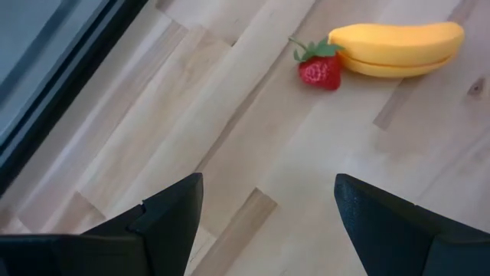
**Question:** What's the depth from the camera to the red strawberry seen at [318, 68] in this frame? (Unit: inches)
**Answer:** 7.0 inches

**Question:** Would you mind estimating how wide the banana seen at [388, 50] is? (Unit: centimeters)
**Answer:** 3.5 centimeters

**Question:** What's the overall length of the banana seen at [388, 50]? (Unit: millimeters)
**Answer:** 80 millimeters

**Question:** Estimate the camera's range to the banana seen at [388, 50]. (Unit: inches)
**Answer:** 6.7 inches

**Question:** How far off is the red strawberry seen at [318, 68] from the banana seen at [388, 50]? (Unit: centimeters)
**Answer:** 4.8 centimeters

